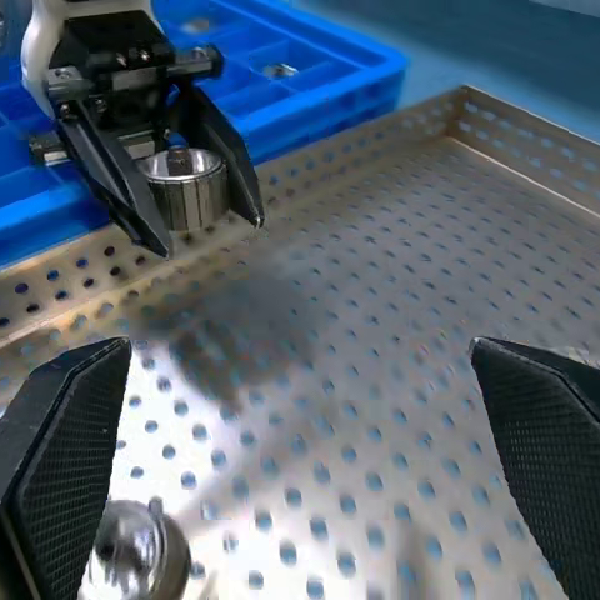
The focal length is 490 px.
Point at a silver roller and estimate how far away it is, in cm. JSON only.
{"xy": [186, 178], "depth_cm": 19.9}
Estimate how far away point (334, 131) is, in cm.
32.1
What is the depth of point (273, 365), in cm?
23.6
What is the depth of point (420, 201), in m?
0.322
